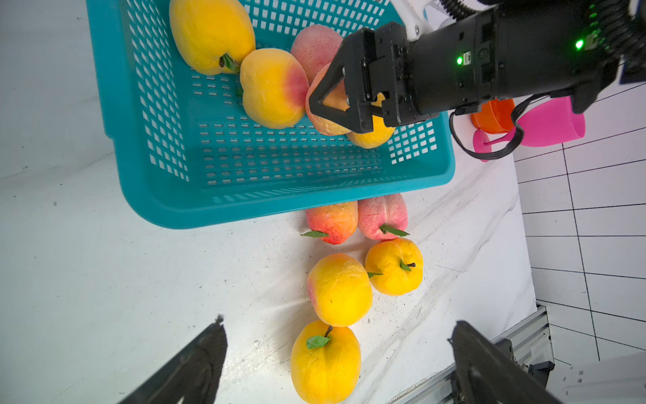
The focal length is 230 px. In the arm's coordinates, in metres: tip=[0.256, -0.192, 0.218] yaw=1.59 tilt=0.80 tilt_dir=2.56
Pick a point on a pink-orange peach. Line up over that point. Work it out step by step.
Pink-orange peach: at (382, 211)
Going straight down, the gripper lands at: (245, 273)
Error right in the image ~ 0.150 m
Error up in the image ~ 0.070 m
Image right, in the arm's axes = (cos(yaw), sin(yaw)) = (cos(1.59), sin(1.59)) = (-0.019, 1.000)
Image up, in the arm's axes = (-sin(yaw), cos(yaw)) = (-1.000, -0.019)
Move = error right * image right + error up * image up = 0.150 * (-0.019, 1.000) + 0.070 * (-1.000, -0.019) = (-0.073, 0.149) m
Goal = tip + move = (0.256, -0.192) + (-0.073, 0.149) = (0.183, -0.043) m
Length of the move = sqrt((-0.073)**2 + 0.149**2) = 0.166 m
Lined up before the move (within 0.02 m)? 0.166 >= 0.02, so no
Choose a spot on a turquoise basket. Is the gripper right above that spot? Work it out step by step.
Turquoise basket: at (209, 169)
Going straight down, the gripper lands at: (245, 273)
Error right in the image ~ -0.046 m
Error up in the image ~ 0.111 m
Image right, in the arm's axes = (cos(yaw), sin(yaw)) = (cos(1.59), sin(1.59)) = (-0.019, 1.000)
Image up, in the arm's axes = (-sin(yaw), cos(yaw)) = (-1.000, -0.019)
Move = error right * image right + error up * image up = -0.046 * (-0.019, 1.000) + 0.111 * (-1.000, -0.019) = (-0.110, -0.048) m
Goal = tip + move = (0.256, -0.192) + (-0.110, -0.048) = (0.146, -0.240) m
Length of the move = sqrt((-0.110)**2 + (-0.048)**2) = 0.120 m
Lined up (within 0.02 m)? 0.120 >= 0.02, so no
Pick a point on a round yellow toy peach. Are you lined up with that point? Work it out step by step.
Round yellow toy peach: at (272, 73)
Going straight down, the gripper lands at: (245, 273)
Error right in the image ~ 0.002 m
Error up in the image ~ 0.194 m
Image right, in the arm's axes = (cos(yaw), sin(yaw)) = (cos(1.59), sin(1.59)) = (-0.019, 1.000)
Image up, in the arm's axes = (-sin(yaw), cos(yaw)) = (-1.000, -0.019)
Move = error right * image right + error up * image up = 0.002 * (-0.019, 1.000) + 0.194 * (-1.000, -0.019) = (-0.194, -0.002) m
Goal = tip + move = (0.256, -0.192) + (-0.194, -0.002) = (0.062, -0.194) m
Length of the move = sqrt((-0.194)**2 + (-0.002)**2) = 0.194 m
Lined up (within 0.02 m)? 0.194 >= 0.02, so no
